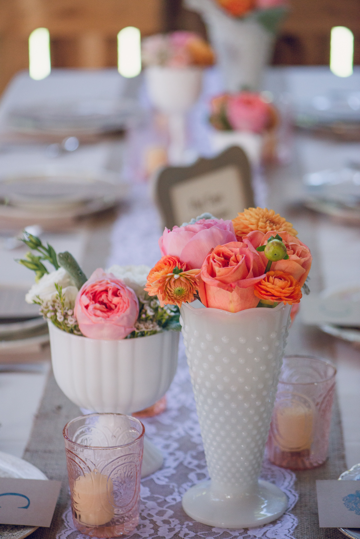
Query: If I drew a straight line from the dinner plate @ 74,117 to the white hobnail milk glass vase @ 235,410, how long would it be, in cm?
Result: Around 131.2 centimeters.
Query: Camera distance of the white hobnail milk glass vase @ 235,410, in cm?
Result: Close to 91.2 centimeters.
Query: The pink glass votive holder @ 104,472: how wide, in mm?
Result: roughly 65 millimeters
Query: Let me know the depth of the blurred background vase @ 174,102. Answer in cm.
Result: About 203.9 centimeters.
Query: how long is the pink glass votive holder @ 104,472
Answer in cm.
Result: It comes to about 11.0 centimeters.
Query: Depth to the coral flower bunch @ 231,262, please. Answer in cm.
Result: I'd say 85.6 centimeters.
